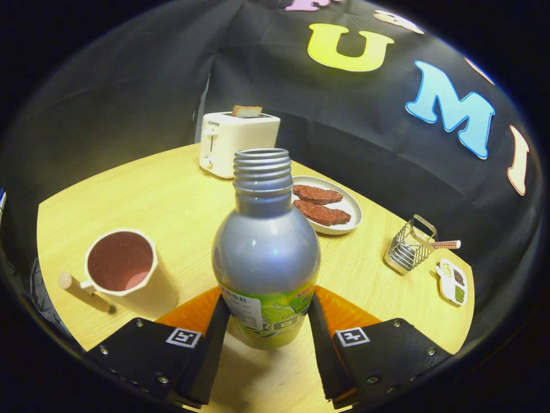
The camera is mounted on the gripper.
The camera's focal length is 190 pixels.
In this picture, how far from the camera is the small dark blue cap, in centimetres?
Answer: No small dark blue cap in view
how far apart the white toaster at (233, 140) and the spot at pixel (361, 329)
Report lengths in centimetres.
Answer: 40.9
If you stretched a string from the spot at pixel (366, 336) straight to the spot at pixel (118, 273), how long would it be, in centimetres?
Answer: 24.3
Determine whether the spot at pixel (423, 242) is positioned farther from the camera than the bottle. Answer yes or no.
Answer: Yes
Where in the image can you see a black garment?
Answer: Black garment not visible
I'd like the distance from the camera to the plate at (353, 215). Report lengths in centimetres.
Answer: 36.7
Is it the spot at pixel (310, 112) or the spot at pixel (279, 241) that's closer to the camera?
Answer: spot at pixel (279, 241)
